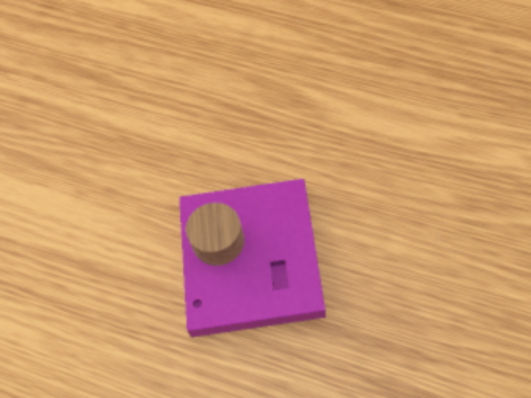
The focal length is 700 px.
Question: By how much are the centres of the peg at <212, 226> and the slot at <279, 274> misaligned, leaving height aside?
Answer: Roughly 0.055m

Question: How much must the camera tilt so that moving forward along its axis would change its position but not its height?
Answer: Roughly 61 degrees

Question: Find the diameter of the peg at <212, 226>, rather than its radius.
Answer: Roughly 0.040m

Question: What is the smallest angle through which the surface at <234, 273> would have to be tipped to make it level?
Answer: Roughly 0 degrees

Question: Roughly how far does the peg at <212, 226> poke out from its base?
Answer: Roughly 0.025m

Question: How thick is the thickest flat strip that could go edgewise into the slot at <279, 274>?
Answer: Roughly 0.012m

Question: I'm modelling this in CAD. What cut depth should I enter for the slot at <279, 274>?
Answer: Roughly 0.009m

